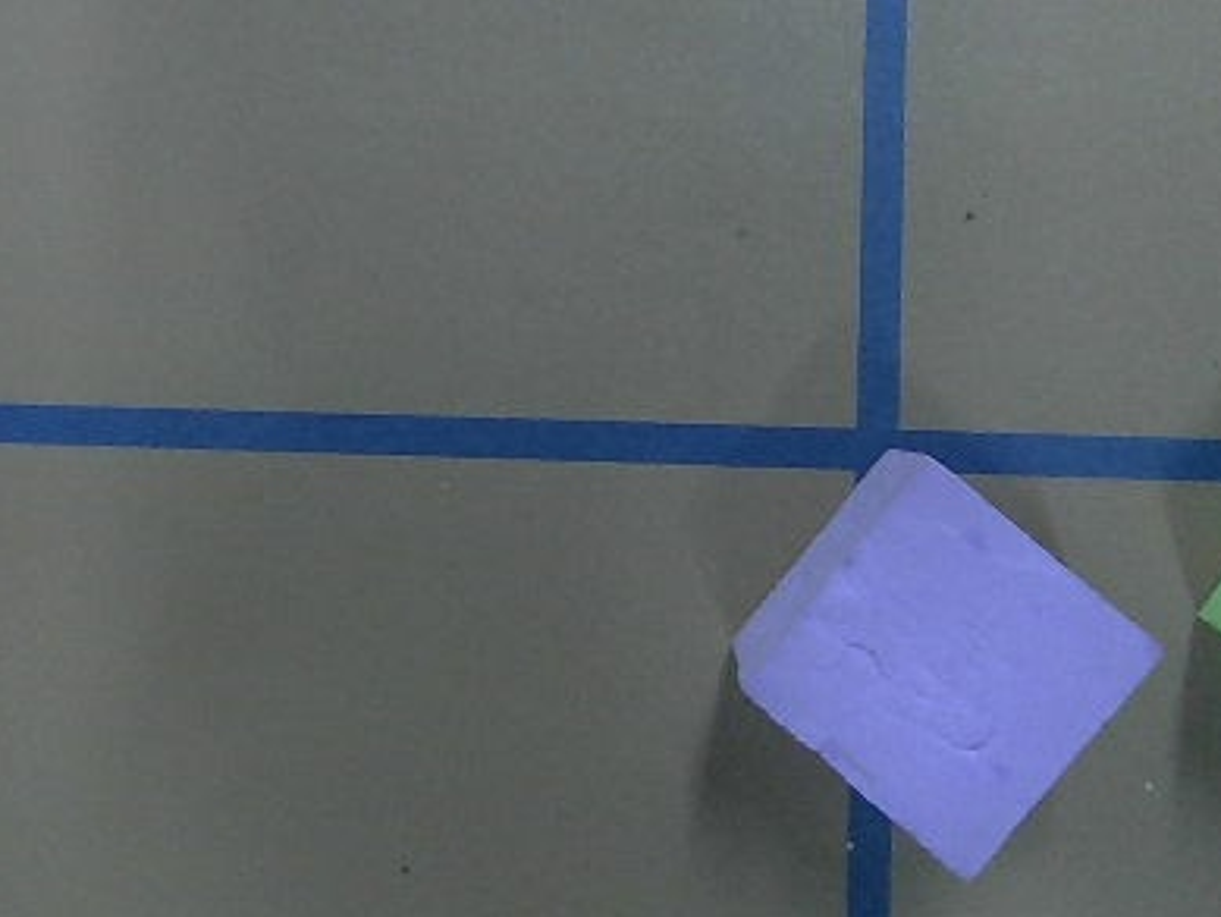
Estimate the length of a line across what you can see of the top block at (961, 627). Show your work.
True span ≈ 5.9 cm
Opposite edges: (840, 772), (1032, 544)
Span in the image = √((1032 − 840)² + (772 − 544)²) = 298 px
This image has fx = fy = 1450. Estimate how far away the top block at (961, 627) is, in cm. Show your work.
Distance = focal length × true span / span in the image = 1450 × 5.9 / 298 = 28.7 cm
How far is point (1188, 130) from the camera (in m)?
0.350
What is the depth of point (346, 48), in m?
0.367
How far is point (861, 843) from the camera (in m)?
0.342
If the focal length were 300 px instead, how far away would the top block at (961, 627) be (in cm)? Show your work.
Distance = focal length × true span / span in the image = 300 × 5.9 / 298 = 5.9 cm
